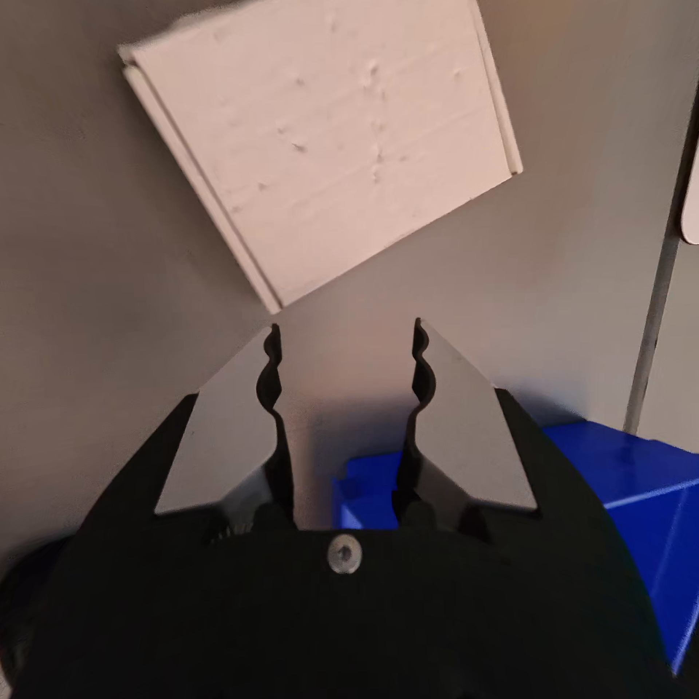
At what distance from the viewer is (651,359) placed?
0.32m

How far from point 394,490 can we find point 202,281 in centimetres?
17.7

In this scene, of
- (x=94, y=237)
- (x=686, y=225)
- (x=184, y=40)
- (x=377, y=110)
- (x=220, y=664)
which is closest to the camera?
(x=220, y=664)

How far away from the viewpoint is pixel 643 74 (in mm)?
234

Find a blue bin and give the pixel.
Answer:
(608, 501)

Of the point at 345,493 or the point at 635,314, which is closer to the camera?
the point at 345,493

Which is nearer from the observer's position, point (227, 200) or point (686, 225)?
point (227, 200)

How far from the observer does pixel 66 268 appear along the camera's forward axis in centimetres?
15.8

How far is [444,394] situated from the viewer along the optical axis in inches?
3.53

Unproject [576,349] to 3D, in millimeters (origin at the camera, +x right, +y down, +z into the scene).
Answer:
(217, 0, 280)

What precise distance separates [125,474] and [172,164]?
0.550 ft

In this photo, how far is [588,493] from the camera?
63 millimetres

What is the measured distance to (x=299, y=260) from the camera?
5.50 inches

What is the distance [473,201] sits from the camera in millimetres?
217

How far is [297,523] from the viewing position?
23.6 cm

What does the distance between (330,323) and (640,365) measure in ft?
1.12

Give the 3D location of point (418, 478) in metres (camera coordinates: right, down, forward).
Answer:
(0.017, 0.032, 0.072)

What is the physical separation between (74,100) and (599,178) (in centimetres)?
35.9
